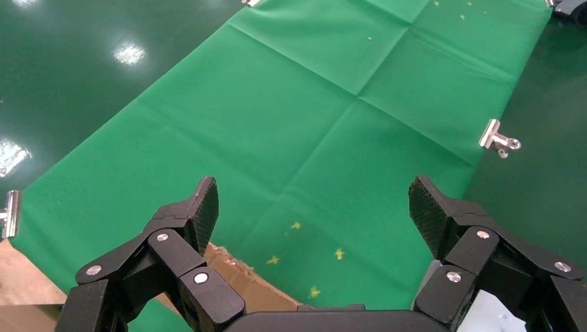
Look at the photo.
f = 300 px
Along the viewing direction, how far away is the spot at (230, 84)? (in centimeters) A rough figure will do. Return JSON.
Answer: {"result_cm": 57}
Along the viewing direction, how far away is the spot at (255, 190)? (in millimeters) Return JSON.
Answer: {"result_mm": 503}
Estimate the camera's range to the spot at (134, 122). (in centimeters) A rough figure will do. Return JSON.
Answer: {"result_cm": 51}
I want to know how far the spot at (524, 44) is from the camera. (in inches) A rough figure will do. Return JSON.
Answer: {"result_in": 29}
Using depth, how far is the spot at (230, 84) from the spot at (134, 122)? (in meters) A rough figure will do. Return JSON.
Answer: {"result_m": 0.18}
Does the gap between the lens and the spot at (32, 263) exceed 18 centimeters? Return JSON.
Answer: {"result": true}
